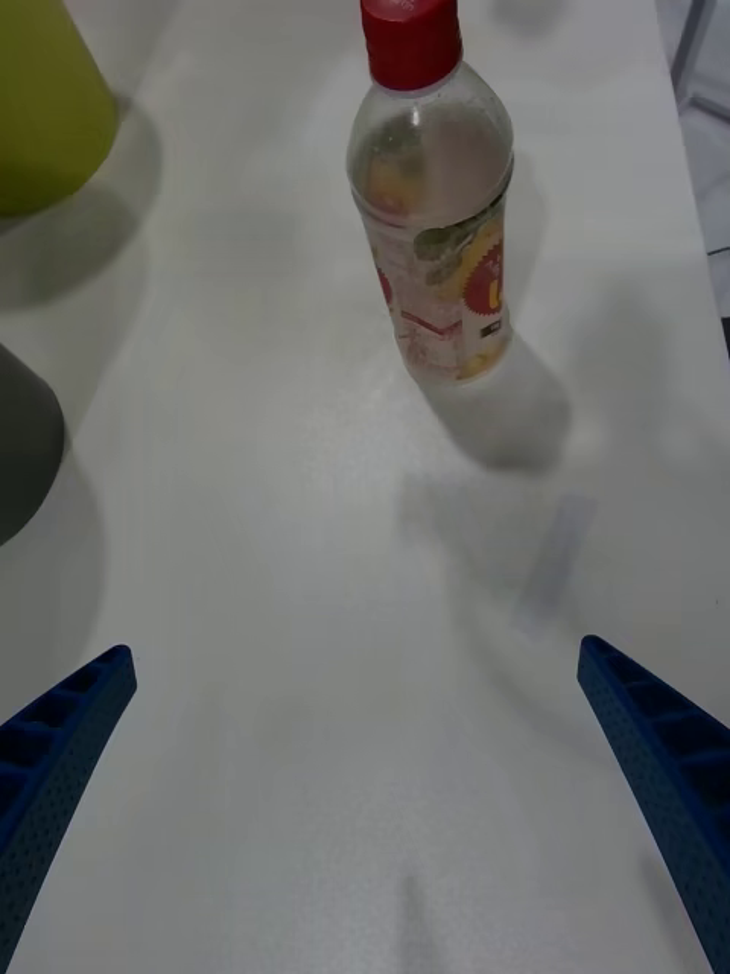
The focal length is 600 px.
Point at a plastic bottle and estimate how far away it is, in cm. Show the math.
Pixel: (429, 168)
Edges: (353, 190), (505, 190)
Apparent size = 505 - 353 = 152 px
True size ≈ 6.0 cm
Distance from the camera = focal length · true size / apparent size = 600 · 6.0 / 152 = 23.7 cm
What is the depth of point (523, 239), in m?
0.390
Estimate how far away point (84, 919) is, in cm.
32.4
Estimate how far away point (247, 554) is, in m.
0.365
